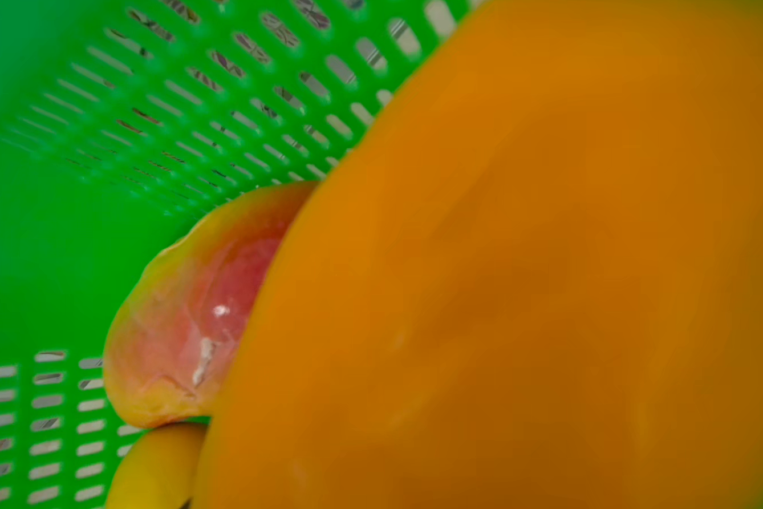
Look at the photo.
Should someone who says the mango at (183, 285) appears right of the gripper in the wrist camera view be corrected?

yes

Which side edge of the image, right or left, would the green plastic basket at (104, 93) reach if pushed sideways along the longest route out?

right

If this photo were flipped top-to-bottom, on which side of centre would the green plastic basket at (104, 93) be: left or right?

left

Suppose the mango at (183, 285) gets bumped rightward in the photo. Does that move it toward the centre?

yes

